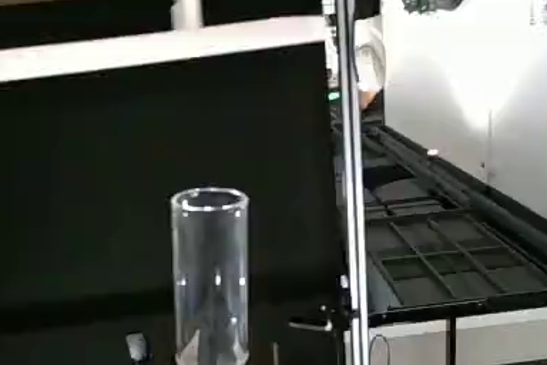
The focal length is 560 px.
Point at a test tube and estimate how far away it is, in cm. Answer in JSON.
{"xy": [208, 214], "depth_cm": 13.3}
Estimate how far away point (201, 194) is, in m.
0.140
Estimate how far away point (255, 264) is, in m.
1.434
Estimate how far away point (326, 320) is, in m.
1.425
